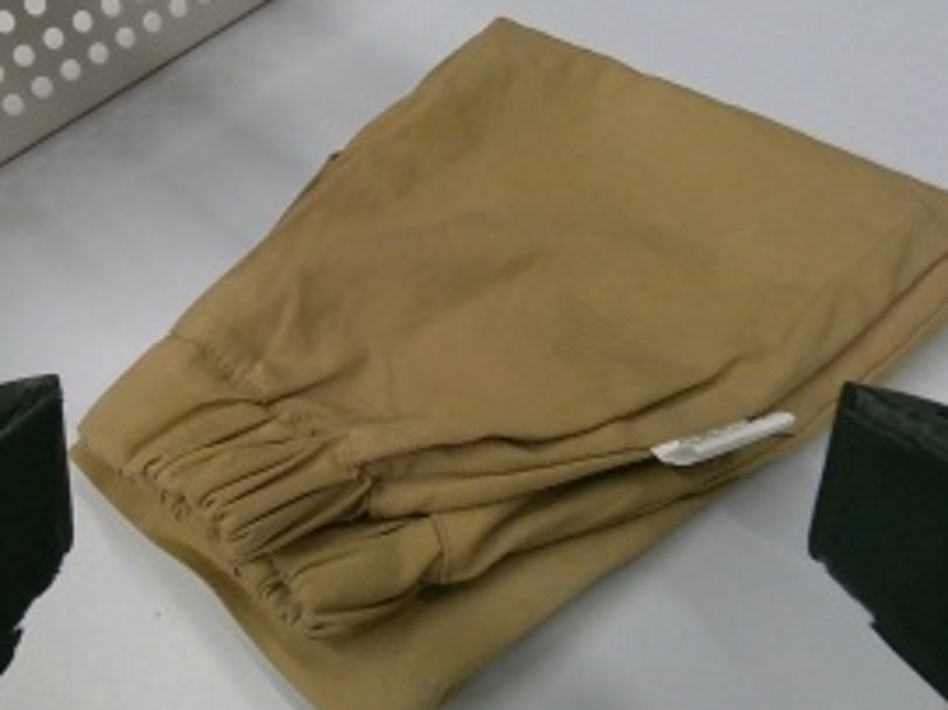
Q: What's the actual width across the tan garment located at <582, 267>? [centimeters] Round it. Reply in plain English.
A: roughly 21 centimeters
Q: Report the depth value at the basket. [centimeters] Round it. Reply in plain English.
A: It's roughly 32 centimeters from the lens.
